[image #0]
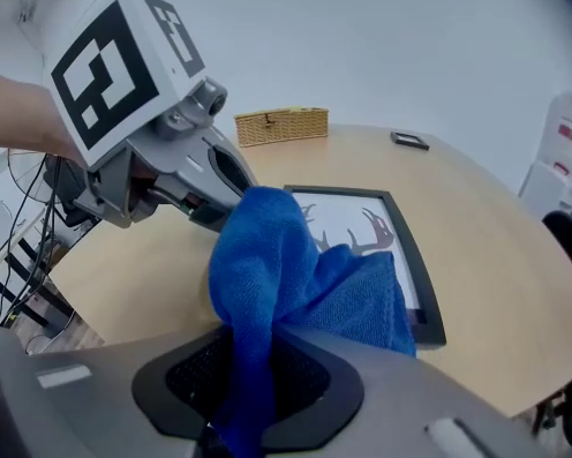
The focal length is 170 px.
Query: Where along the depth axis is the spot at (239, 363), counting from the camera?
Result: 8.4 cm
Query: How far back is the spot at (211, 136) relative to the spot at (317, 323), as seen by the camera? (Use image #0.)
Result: 2.0 cm
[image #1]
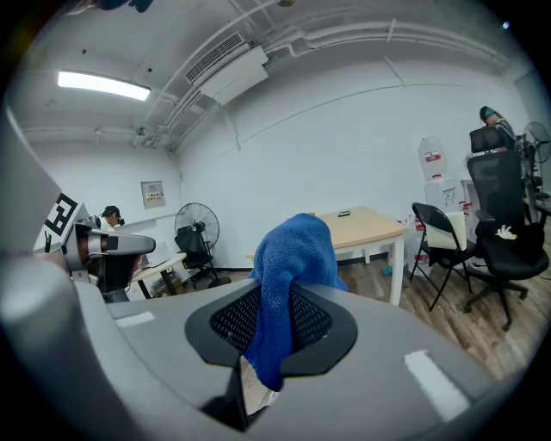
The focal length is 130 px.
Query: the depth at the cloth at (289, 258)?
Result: 9.6 cm
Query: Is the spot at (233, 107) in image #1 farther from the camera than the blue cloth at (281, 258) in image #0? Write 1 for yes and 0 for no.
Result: 1
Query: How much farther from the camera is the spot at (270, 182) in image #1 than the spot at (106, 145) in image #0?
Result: 171.2 cm
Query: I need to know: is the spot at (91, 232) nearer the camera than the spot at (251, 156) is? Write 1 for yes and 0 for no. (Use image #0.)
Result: 1
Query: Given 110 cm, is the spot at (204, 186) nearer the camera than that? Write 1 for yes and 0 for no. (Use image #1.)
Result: 0
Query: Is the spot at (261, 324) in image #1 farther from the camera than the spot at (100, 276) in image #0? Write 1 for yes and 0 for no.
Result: 0
